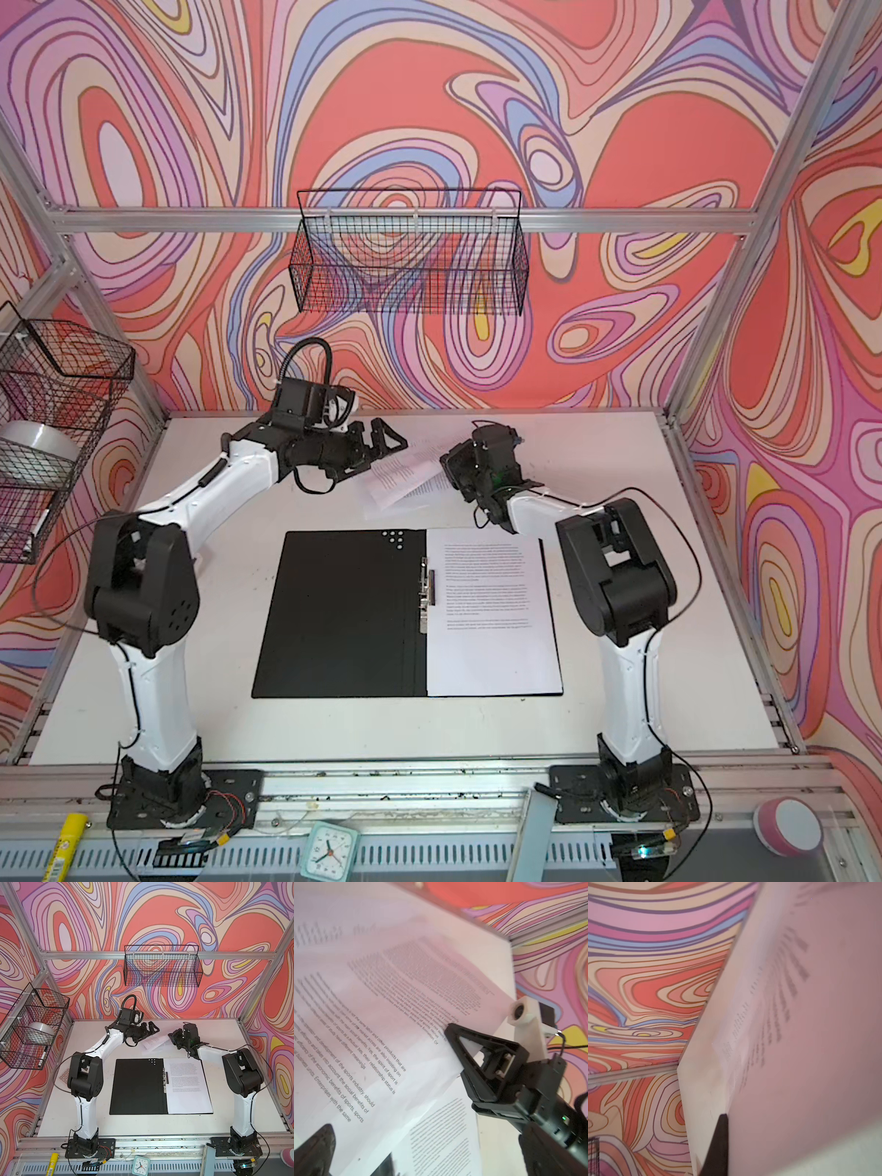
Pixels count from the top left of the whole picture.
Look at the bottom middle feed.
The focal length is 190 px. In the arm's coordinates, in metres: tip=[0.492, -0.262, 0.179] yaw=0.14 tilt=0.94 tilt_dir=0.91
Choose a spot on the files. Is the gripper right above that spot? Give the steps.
Files: at (359, 1043)
Where the gripper would land: (349, 1104)
Offset right in the picture ≈ 0.016 m
Offset up in the picture ≈ 0.049 m
Picture right, in the arm's axes = (cos(yaw), sin(yaw)) = (cos(0.14), sin(0.14)) = (0.990, 0.140)
Picture up, in the arm's axes = (-sin(yaw), cos(yaw)) = (-0.140, 0.990)
Move = offset right · picture right + offset up · picture up = 0.016 · (0.990, 0.140) + 0.049 · (-0.140, 0.990) = (0.009, 0.051) m
Goal = tip + move = (0.492, -0.262) + (0.009, 0.051) = (0.501, -0.211) m
Distance to move = √(0.009² + 0.051²) = 0.052 m
Lined up (within 0.02 m)? 0.052 ≥ 0.02, so no
